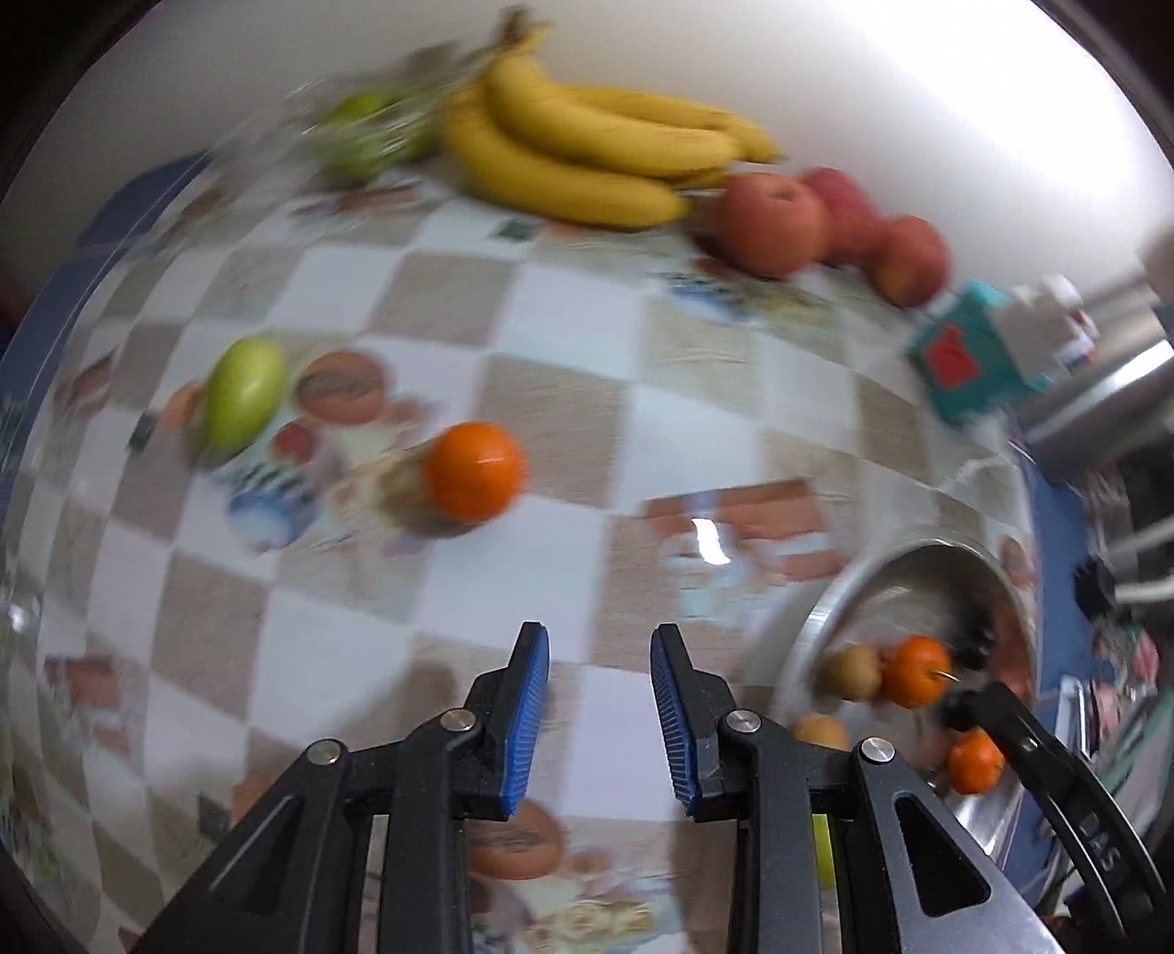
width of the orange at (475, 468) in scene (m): 0.036
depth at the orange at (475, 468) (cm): 14.6
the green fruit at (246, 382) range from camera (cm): 14.0
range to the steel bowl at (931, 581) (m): 0.193
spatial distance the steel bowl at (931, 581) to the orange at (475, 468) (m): 0.233
